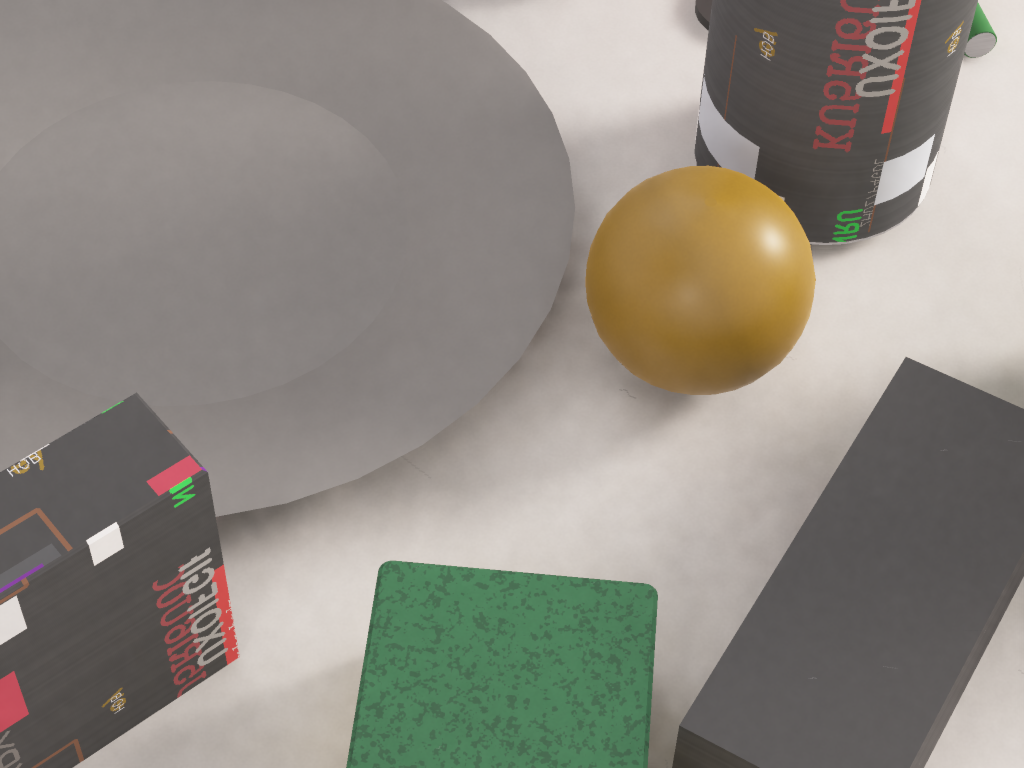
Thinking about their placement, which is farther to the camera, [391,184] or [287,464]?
[391,184]

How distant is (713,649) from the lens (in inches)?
18.58

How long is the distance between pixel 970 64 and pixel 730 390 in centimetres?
15.6

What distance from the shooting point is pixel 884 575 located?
17.10 inches

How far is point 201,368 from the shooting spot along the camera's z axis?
0.515 metres

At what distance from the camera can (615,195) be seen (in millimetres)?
561

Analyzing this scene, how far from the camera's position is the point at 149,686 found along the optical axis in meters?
0.449

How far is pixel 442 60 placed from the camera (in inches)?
22.53

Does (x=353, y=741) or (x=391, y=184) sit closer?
(x=353, y=741)

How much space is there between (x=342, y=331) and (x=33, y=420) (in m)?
0.081

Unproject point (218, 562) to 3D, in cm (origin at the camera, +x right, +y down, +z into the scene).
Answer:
(-6.3, 3.8, 43.5)

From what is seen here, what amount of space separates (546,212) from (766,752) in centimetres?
17.9

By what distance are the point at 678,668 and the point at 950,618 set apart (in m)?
0.070

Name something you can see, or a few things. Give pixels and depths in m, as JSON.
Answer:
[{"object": "ball", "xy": [700, 280], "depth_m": 0.476}]

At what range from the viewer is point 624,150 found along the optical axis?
0.571m

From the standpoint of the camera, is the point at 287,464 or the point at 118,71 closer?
the point at 287,464

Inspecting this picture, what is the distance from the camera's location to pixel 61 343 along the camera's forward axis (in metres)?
0.520

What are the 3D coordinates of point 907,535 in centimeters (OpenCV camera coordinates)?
(8.6, 3.3, 44.1)
